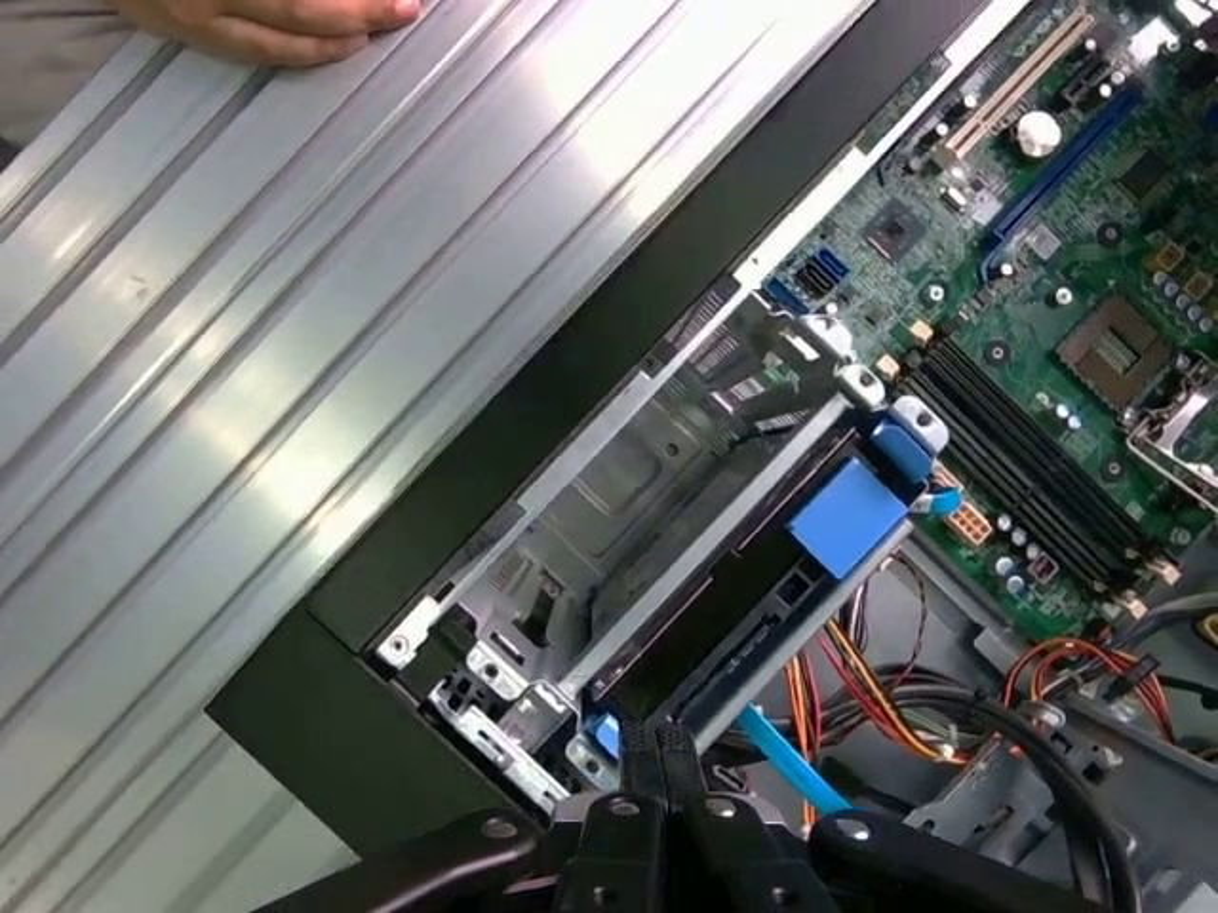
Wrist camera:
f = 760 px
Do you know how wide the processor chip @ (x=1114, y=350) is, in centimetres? 4 cm
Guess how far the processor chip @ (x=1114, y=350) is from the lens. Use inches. 13 in
